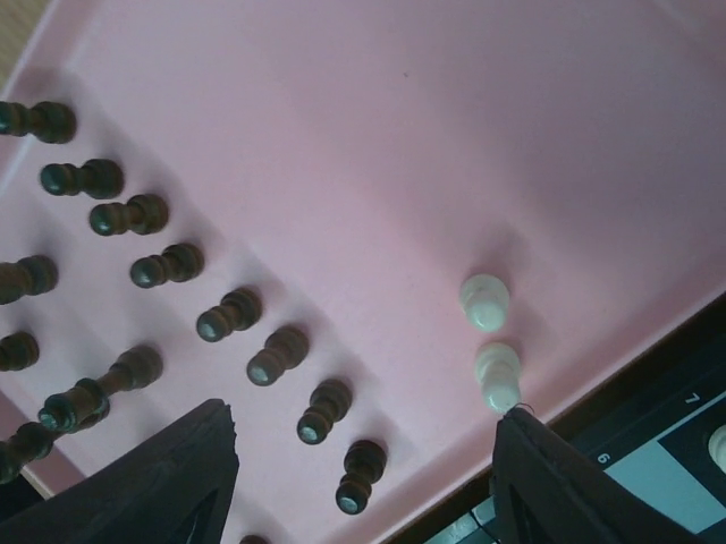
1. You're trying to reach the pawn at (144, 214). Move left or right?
left
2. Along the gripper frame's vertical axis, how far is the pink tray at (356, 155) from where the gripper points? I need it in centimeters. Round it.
4 up
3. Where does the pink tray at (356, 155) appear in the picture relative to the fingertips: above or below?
Above.
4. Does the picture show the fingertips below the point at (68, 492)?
Nope.
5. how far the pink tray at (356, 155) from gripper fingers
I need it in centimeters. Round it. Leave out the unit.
9
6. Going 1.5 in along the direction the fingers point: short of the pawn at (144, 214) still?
Yep.
